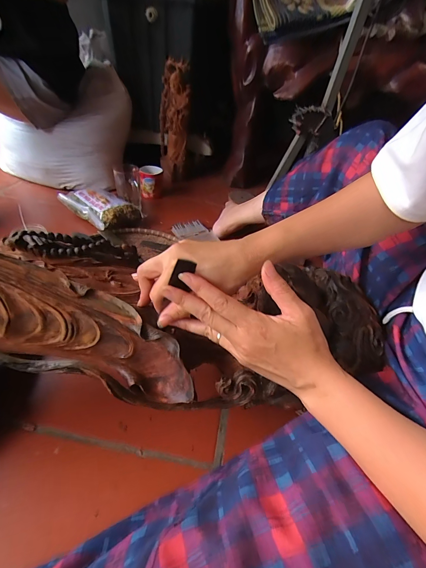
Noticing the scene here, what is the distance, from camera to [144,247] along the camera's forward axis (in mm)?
766

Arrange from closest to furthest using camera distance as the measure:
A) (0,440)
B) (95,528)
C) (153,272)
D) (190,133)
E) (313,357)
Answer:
(313,357) < (153,272) < (95,528) < (0,440) < (190,133)

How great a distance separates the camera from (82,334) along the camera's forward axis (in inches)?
12.23

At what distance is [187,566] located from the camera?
216 mm

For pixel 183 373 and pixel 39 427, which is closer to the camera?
pixel 183 373

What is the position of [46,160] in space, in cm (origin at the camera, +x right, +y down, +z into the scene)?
(-53.7, -39.9, 92.4)

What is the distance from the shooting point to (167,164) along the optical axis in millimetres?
1043

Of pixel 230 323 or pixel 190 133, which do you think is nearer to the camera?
pixel 230 323

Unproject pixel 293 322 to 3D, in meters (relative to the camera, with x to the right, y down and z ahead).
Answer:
(0.074, 0.035, 0.261)

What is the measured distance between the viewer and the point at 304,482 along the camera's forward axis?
9.65 inches

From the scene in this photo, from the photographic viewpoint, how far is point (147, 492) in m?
0.371

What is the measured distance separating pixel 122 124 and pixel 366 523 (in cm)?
116.7

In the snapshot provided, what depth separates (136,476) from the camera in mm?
384

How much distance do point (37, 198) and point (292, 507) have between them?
3.464ft

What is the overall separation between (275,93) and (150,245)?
2.001 feet

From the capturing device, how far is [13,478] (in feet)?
1.206

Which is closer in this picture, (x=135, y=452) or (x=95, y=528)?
(x=95, y=528)

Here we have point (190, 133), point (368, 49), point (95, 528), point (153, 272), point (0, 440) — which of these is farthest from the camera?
point (190, 133)

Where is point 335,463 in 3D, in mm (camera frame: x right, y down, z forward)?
(108, 158, 252)

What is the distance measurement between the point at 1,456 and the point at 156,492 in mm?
217

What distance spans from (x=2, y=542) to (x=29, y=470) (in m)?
0.071

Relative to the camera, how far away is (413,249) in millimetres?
417

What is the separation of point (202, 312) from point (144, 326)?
7.9 centimetres
